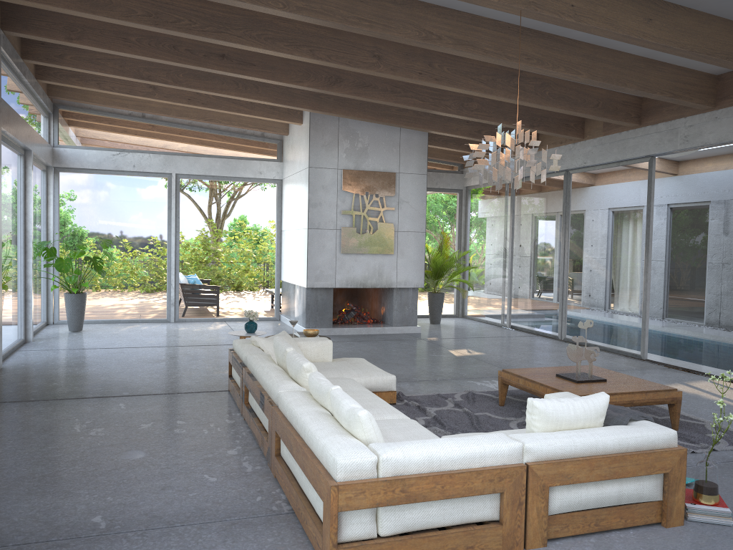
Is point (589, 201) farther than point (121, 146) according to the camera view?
No

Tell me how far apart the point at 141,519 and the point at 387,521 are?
1.36 meters

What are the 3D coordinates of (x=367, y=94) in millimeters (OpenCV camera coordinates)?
(14, -2390, 8426)

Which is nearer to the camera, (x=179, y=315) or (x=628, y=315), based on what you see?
(x=628, y=315)

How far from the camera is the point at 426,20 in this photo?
6126 millimetres

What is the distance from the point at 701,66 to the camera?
7.11 meters

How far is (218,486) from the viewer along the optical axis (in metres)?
3.79

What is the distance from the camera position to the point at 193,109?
1094cm

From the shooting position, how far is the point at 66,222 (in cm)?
1091

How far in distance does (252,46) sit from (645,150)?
5.24 meters

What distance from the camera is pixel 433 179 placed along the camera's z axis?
13.0m

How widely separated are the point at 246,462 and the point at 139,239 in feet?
26.3

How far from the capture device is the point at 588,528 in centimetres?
323

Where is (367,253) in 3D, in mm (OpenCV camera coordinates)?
(18, -357, 10385)

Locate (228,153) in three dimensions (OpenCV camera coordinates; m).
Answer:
(-2.54, -2.24, 11.72)

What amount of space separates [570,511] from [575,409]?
52 centimetres

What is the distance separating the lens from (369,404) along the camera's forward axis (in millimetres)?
4554

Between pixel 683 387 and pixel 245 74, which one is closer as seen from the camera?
pixel 683 387

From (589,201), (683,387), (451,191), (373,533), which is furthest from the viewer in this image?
(451,191)

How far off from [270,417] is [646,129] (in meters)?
6.69

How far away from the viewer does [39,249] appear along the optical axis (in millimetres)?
9566

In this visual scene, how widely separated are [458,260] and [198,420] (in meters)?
7.91

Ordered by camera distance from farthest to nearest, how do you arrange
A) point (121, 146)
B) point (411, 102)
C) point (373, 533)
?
point (121, 146), point (411, 102), point (373, 533)
